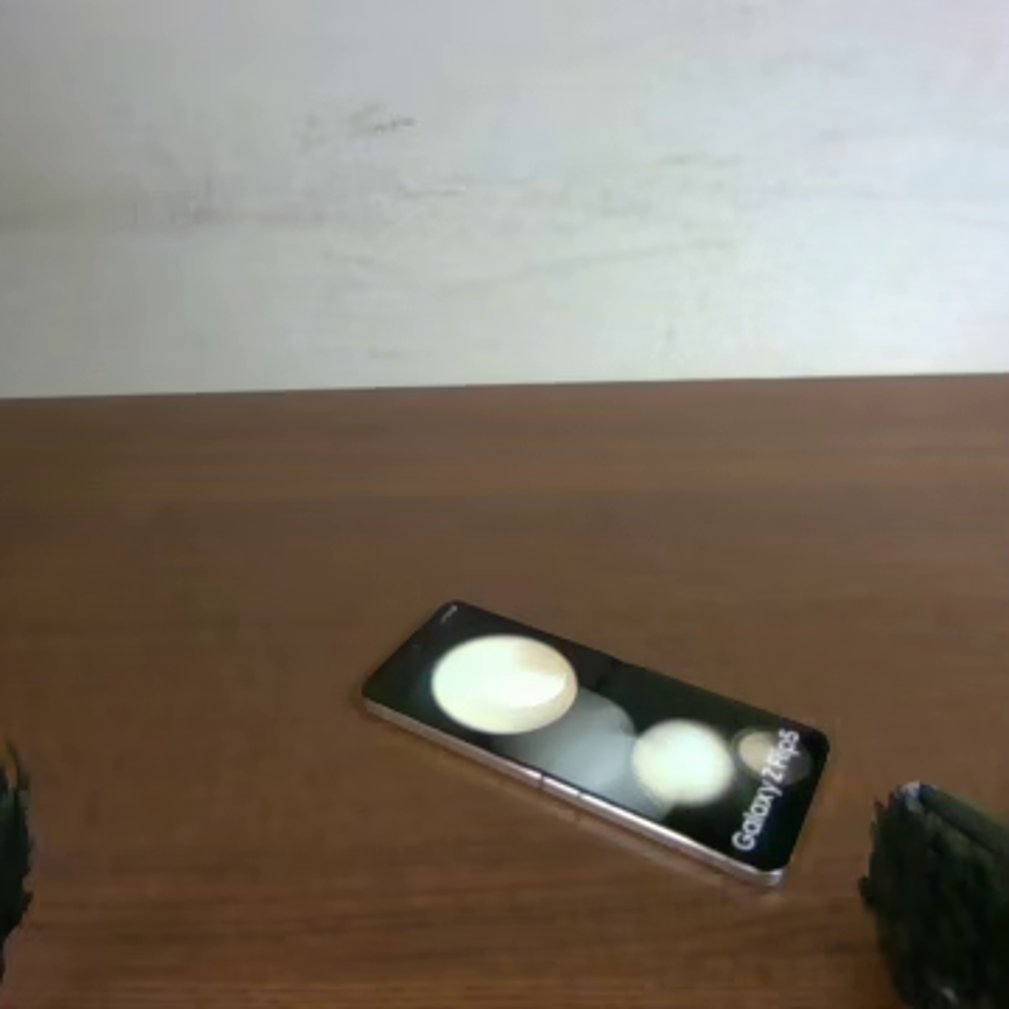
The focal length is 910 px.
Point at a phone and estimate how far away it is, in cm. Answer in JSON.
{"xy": [668, 758], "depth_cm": 32.2}
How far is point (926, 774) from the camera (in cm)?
31.9
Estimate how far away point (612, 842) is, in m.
0.299
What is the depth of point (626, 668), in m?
0.365
